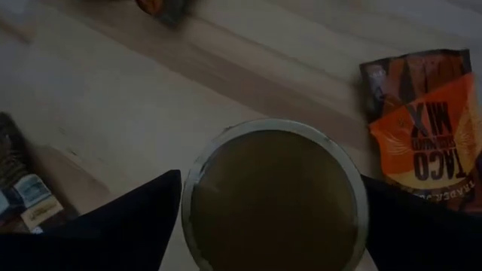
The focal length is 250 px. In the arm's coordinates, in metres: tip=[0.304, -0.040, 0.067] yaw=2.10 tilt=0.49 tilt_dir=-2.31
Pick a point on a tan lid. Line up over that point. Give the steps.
Tan lid: at (275, 191)
Spot straight below the gripper: (266, 179)
Gap right in the picture: about 0.004 m
Gap up in the picture: about -0.003 m
Picture right, in the arm's axes = (cos(yaw), sin(yaw)) = (cos(2.10), sin(2.10)) = (-0.505, 0.863)
Picture up, in the arm's axes = (-sin(yaw), cos(yaw)) = (-0.863, -0.505)
Move = gap right * picture right + gap up * picture up = 0.004 * (-0.505, 0.863) + (-0.003) * (-0.863, -0.505) = (0.001, 0.005) m
Goal = tip + move = (0.304, -0.040) + (0.001, 0.005) = (0.305, -0.035) m
Distance to move = sqrt(0.001^2 + 0.005^2) = 0.005 m
Lined up before moving (within 0.02 m)? 0.005 < 0.02, so yes
